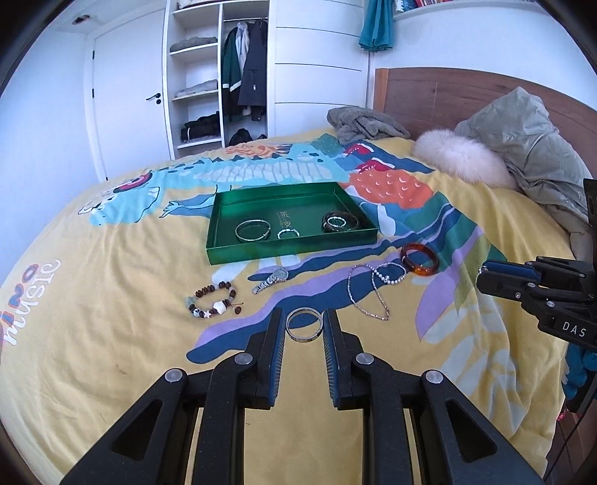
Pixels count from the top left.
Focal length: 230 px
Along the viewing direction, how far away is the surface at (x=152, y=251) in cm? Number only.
38.0

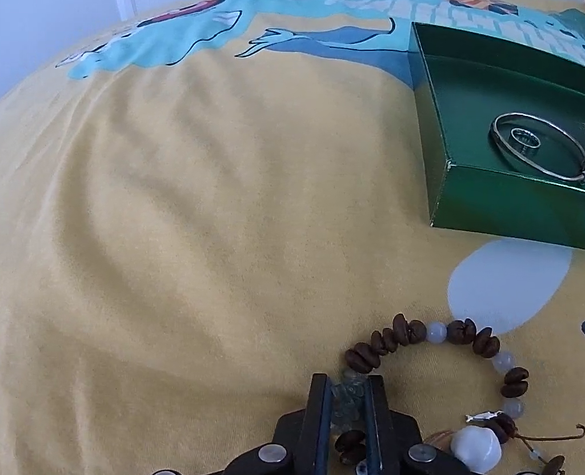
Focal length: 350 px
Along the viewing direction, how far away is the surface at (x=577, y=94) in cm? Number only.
23.7

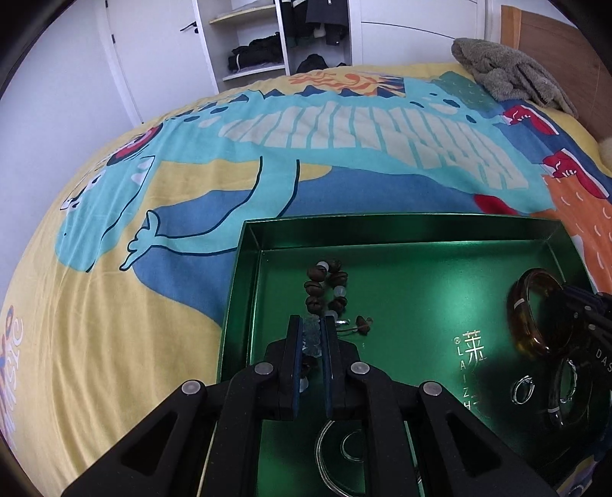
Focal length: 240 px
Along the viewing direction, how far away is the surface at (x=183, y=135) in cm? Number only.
35.0

